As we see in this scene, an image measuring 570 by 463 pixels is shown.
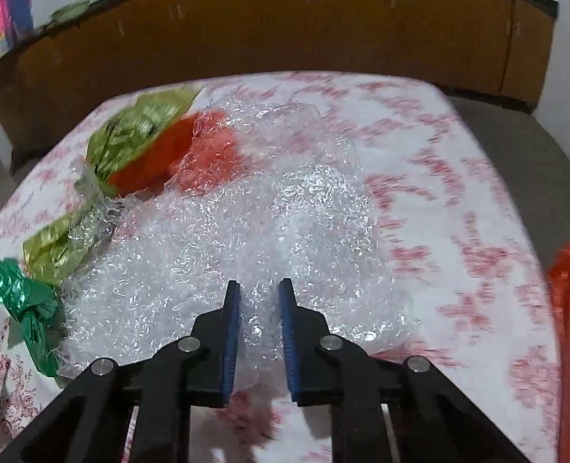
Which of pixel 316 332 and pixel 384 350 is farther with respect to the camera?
pixel 384 350

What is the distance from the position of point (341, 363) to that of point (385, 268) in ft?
0.32

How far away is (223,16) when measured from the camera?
46.13 inches

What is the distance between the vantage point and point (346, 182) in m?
0.20

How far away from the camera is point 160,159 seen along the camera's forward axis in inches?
7.95

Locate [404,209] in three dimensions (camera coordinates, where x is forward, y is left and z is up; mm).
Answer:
(187, -84, 14)

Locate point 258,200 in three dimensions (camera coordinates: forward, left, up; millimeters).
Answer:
(191, 18, 21)

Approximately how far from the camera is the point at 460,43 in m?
1.09

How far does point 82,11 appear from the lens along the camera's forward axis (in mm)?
1265

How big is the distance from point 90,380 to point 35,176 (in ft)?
1.21

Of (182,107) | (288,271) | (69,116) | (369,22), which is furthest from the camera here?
(69,116)

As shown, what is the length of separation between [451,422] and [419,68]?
5.601 feet

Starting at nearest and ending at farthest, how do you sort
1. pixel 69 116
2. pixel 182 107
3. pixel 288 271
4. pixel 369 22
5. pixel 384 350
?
pixel 384 350 < pixel 288 271 < pixel 182 107 < pixel 369 22 < pixel 69 116

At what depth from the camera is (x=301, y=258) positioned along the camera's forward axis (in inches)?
6.17

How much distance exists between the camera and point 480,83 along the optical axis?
4.071 ft

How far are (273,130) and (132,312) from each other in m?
0.20

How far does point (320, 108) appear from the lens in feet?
0.93

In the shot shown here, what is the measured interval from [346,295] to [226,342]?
0.08m

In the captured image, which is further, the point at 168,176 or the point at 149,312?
the point at 168,176

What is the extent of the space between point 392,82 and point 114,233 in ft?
1.19

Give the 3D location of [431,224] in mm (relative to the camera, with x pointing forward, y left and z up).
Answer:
(176, -100, 4)

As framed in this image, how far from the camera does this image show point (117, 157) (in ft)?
0.60

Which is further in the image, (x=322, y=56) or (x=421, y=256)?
(x=322, y=56)
